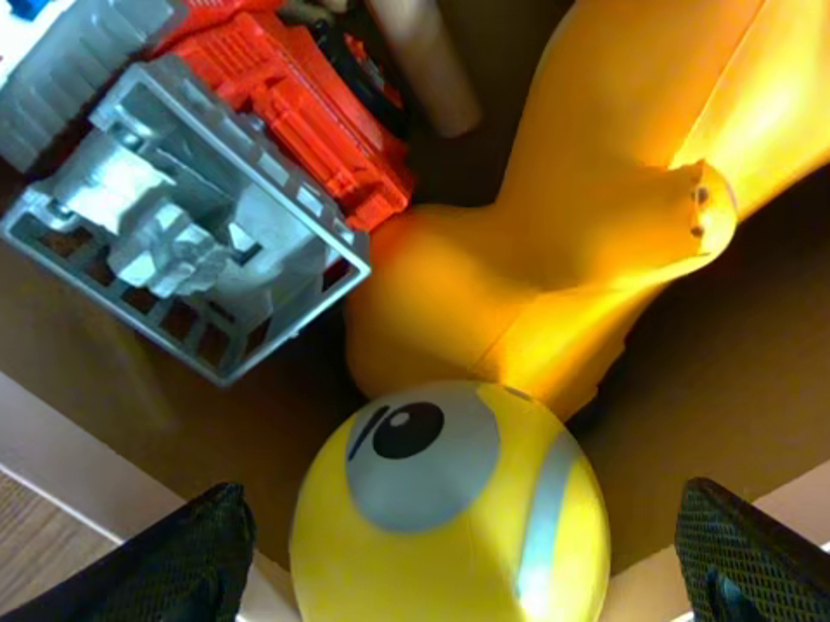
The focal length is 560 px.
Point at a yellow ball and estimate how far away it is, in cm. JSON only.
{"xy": [453, 527], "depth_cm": 8.7}
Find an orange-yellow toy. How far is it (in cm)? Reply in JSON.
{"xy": [702, 97], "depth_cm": 9.6}
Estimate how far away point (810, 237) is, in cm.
14.6
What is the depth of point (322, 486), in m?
0.10
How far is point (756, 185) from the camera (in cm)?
10.5
